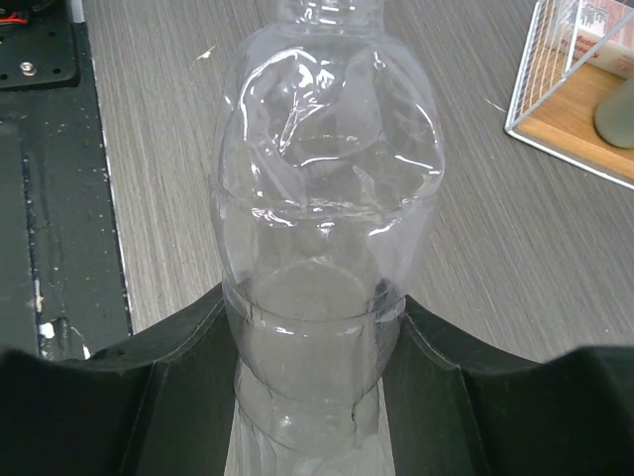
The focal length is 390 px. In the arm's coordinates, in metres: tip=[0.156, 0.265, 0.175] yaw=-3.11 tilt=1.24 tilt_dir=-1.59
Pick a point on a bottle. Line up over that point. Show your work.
Bottle: at (615, 113)
Going straight down, the gripper lands at: (311, 284)
Error right in the picture ≈ 0.304 m
Error up in the picture ≈ 0.206 m
Picture right, in the arm's axes = (cos(yaw), sin(yaw)) = (cos(-3.11), sin(-3.11)) = (-1.000, -0.032)
Picture up, in the arm's axes = (-sin(yaw), cos(yaw)) = (0.032, -1.000)
Move = error right × picture right + error up × picture up = 0.304 × (-1.000, -0.032) + 0.206 × (0.032, -1.000) = (-0.297, -0.216) m
New position = tip + move = (0.156, 0.265) + (-0.297, -0.216) = (-0.141, 0.049) m
Length of the move = √((-0.297)² + (-0.216)²) = 0.367 m
Lined up before the move (within 0.02 m)? 0.367 ≥ 0.02, so no
